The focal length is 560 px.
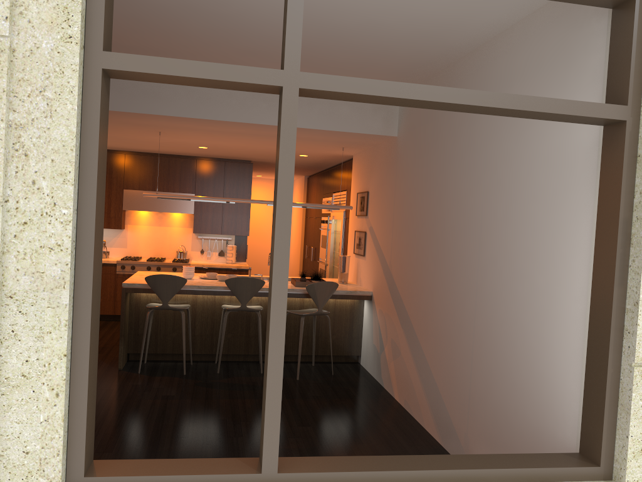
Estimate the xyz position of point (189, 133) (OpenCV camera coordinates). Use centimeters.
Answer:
(-152, -123, 641)

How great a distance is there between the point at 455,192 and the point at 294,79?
2406 millimetres

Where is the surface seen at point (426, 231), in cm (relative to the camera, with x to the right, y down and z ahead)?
(91, -8, 483)

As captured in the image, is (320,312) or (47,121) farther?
(320,312)

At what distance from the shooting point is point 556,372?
294 cm

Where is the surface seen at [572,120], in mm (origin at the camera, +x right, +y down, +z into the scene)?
(1125, -541, 2492)

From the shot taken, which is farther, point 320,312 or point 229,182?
point 229,182

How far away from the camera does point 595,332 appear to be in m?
2.56

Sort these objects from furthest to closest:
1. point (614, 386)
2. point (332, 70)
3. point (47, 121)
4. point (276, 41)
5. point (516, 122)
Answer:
point (332, 70)
point (276, 41)
point (516, 122)
point (614, 386)
point (47, 121)

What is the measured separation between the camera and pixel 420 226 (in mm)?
4971

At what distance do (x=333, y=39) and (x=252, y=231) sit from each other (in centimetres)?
902

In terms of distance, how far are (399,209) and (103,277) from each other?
16.1 ft

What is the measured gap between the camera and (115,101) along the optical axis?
205 inches

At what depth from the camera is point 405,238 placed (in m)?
5.32

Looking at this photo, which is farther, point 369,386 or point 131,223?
point 131,223

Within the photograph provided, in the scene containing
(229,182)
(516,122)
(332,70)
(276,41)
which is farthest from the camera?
(229,182)

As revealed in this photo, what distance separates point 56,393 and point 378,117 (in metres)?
4.37

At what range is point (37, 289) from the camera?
2008mm

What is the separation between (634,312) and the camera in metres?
2.42

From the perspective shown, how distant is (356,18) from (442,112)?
1315 mm

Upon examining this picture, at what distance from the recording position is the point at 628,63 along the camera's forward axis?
244 cm

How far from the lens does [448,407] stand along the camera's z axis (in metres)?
4.21

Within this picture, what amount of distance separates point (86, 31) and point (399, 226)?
3.91 m
